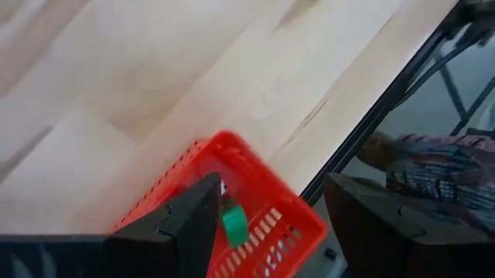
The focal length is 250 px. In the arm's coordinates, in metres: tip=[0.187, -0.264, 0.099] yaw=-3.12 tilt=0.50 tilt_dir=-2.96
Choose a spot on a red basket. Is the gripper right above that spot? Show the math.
Red basket: pixel (240, 143)
Where the gripper would land: (204, 137)
Error right in the image ≈ 0.002 m
Error up in the image ≈ 0.010 m, after correcting for the viewing angle (in raw pixels, the point is below the landing spot)
Image right, in the arm's axes = (cos(yaw), sin(yaw)) = (cos(-3.12), sin(-3.12)) = (-1.000, -0.022)
Image up, in the arm's axes = (-sin(yaw), cos(yaw)) = (0.022, -1.000)
Move = error right * image right + error up * image up = 0.002 * (-1.000, -0.022) + 0.010 * (0.022, -1.000) = (-0.002, -0.010) m
Target = tip + move = (0.187, -0.264) + (-0.002, -0.010) = (0.185, -0.274) m
Distance to move = sqrt((-0.002)^2 + (-0.010)^2) = 0.010 m
Lined up (within 0.02 m)? 0.010 < 0.02, so yes
